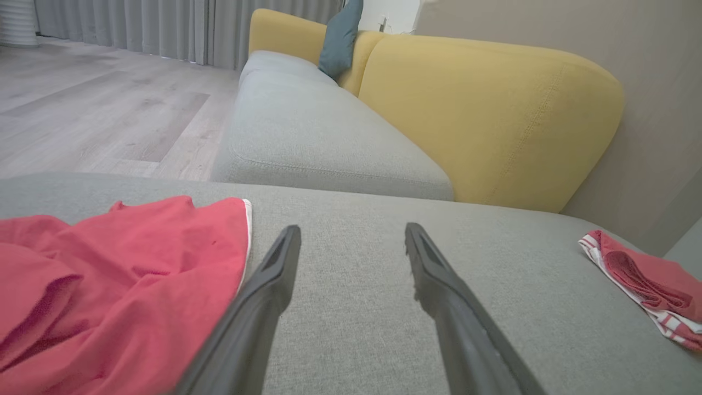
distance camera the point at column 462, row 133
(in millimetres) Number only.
722
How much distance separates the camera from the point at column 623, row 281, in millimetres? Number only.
332
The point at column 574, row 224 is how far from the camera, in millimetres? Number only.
541
